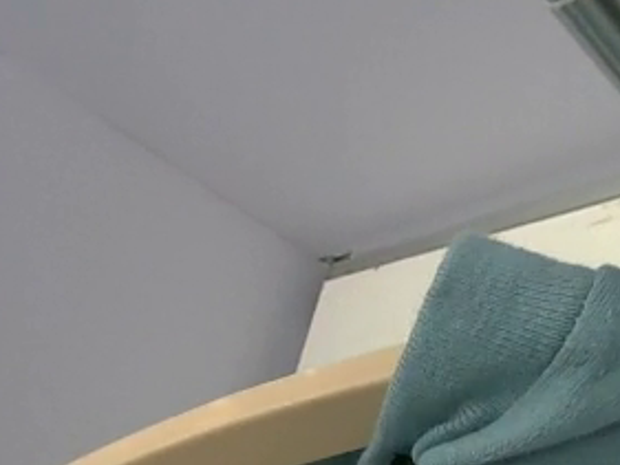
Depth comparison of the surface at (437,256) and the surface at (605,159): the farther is the surface at (437,256).
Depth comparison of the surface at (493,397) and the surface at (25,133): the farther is the surface at (25,133).
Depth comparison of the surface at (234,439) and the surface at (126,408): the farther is the surface at (126,408).
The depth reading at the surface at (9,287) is 0.840 m.
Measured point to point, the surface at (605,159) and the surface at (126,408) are 0.514 m apart.
